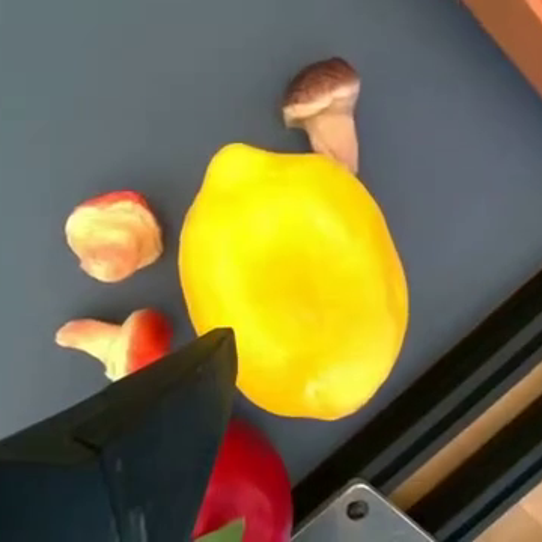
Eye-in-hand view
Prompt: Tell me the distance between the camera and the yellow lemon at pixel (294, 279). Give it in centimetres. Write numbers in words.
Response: Thirteen centimetres.

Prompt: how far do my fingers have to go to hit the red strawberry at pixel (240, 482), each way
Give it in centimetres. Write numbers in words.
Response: Left four centimetres / down six centimetres / forward two centimetres.

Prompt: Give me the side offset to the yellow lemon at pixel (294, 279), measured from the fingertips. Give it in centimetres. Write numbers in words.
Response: Left two centimetres.

